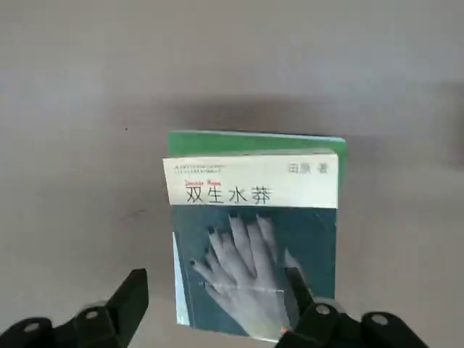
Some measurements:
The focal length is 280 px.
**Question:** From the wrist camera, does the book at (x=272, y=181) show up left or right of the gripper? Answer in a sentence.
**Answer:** To grasp the book at (x=272, y=181), the jaws have to slide right.

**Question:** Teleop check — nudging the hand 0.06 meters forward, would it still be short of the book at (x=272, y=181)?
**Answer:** yes

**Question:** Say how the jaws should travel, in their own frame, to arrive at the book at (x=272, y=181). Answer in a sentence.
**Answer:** Move the gripper 0.045 meters to the right, 0.036 meters up and 0.109 meters forward.

